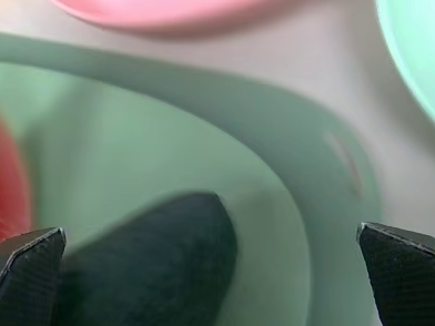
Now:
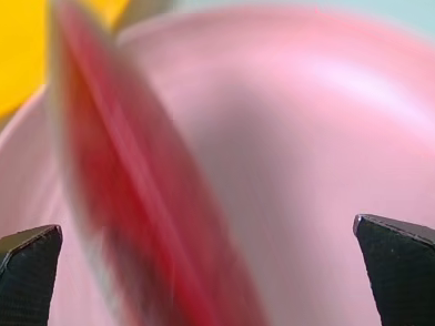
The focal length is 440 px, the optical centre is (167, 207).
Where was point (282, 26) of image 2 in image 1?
out of view
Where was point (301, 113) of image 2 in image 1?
out of view
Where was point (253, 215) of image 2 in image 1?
out of view
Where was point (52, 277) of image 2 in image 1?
on the gripper
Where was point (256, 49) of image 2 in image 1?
out of view
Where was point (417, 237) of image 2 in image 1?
on the gripper
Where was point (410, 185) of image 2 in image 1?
out of view
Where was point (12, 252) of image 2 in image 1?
on the gripper
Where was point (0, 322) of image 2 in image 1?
on the gripper
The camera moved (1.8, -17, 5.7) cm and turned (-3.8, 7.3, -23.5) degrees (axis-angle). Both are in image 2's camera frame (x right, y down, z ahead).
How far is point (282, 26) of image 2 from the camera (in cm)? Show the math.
Match in image 1: out of view, so can't triangulate
Depth by eye ≈ 18.6 cm
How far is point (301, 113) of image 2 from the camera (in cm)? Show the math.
Match in image 1: out of view, so can't triangulate
Depth by eye ≈ 17.9 cm
